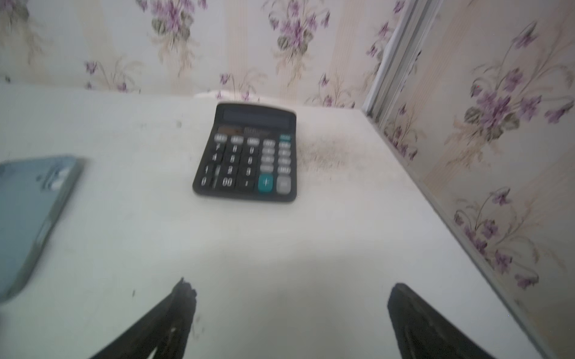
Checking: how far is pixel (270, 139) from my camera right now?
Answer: About 0.286 meters from the camera.
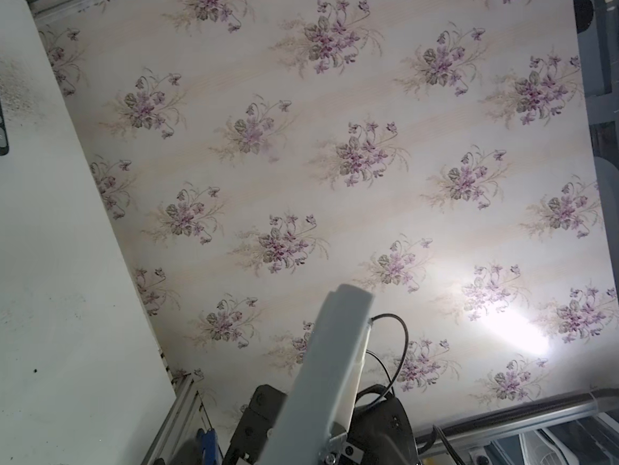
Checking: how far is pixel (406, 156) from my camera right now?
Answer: About 0.744 meters from the camera.
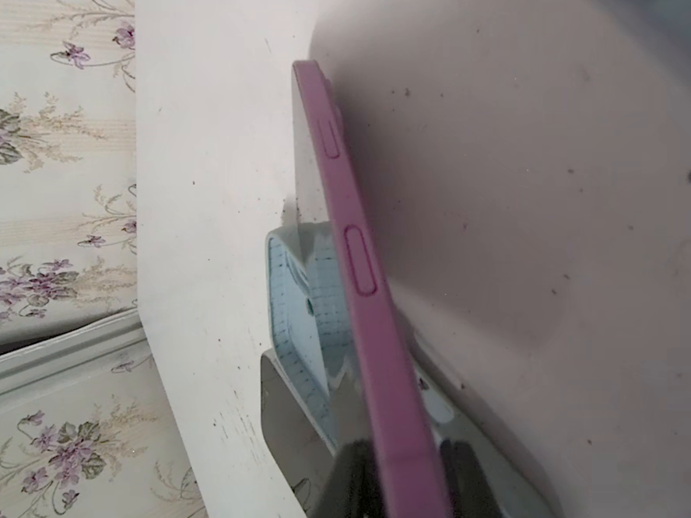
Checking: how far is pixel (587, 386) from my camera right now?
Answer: About 0.117 meters from the camera.
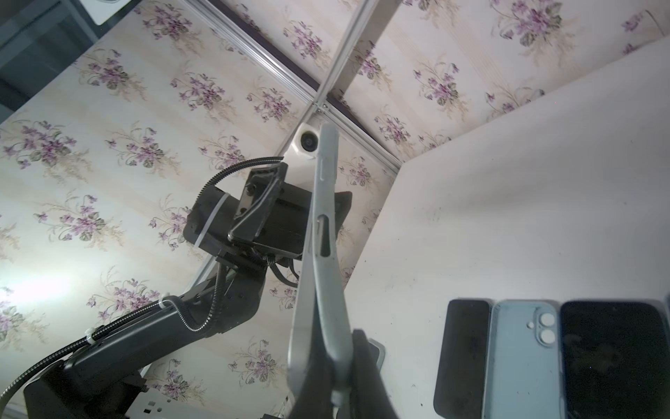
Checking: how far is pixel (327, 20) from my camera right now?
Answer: About 0.642 meters from the camera.
